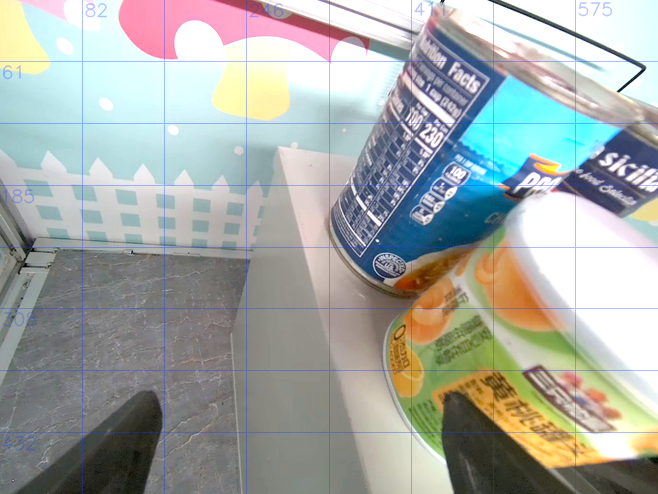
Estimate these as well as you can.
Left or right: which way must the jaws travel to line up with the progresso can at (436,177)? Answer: right
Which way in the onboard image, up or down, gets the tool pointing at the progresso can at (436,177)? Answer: up
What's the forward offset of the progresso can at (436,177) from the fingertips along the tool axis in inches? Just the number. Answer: 2.1
